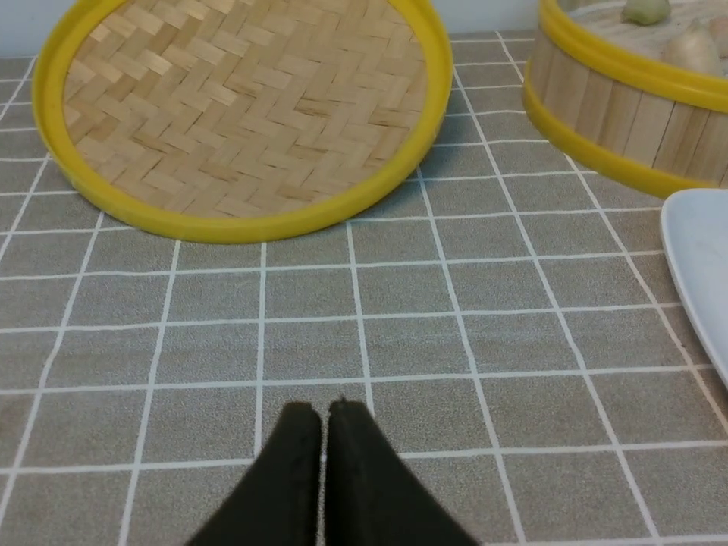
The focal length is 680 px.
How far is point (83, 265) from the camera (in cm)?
36.1
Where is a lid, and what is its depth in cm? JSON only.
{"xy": [246, 114], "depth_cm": 44.2}
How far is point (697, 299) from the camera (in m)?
0.311
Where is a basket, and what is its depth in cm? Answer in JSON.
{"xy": [624, 121], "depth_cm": 38.8}
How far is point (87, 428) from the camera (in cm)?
28.3
